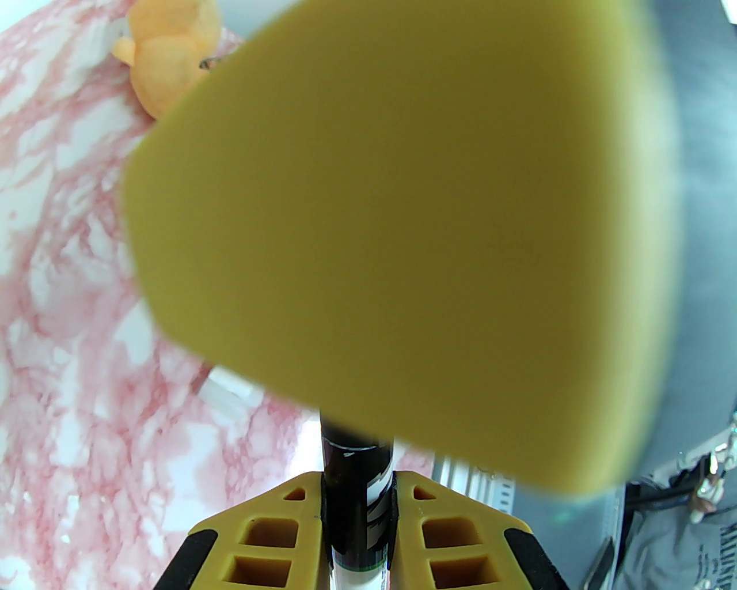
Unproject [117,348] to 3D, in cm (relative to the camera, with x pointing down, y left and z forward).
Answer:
(3.6, 16.5, 22.5)

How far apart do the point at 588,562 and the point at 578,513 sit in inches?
4.65

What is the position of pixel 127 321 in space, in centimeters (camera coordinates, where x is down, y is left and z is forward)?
(1.8, 16.2, 23.6)

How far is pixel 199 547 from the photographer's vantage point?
2.15 inches

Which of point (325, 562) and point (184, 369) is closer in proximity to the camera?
point (325, 562)

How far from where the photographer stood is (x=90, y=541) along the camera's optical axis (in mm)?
159

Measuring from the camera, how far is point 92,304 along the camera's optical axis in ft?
0.735

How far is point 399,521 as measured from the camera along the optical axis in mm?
67

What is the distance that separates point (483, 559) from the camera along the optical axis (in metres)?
0.054

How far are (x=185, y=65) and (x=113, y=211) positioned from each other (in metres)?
0.150

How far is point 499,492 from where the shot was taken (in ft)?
1.239

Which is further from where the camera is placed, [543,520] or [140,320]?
[543,520]

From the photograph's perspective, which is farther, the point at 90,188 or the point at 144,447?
the point at 90,188

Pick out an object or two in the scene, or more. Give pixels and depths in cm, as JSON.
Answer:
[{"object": "pen", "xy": [356, 507], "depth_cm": 7.2}, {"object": "orange soft toy", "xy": [167, 63], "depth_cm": 26.8}]

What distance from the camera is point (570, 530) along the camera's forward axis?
42.9cm

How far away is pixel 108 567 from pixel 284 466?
0.527 ft

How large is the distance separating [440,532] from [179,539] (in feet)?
0.714

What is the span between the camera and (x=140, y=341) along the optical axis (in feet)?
0.779
